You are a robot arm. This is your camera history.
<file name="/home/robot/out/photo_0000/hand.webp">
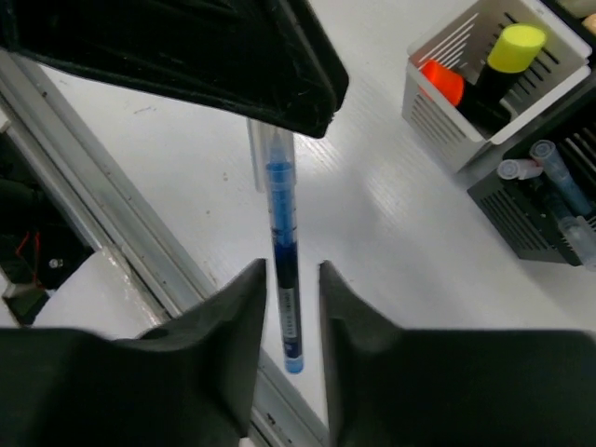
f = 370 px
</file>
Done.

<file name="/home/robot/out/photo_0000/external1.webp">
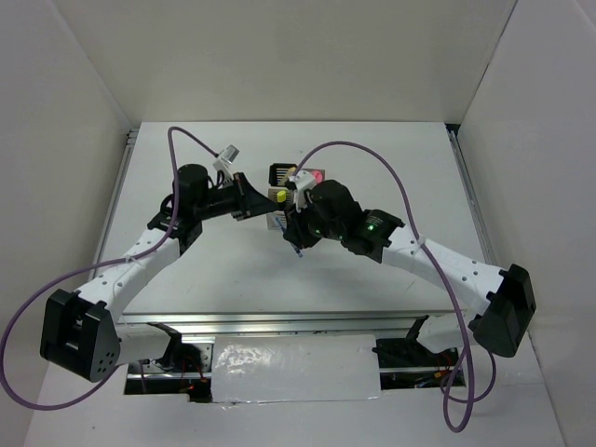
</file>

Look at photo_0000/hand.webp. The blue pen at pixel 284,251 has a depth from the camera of fourteen centimetres.
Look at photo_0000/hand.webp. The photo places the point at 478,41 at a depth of twenty-eight centimetres.
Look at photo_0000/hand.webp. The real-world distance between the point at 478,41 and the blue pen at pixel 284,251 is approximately twenty-five centimetres.
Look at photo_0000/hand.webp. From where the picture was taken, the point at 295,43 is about nine centimetres away.
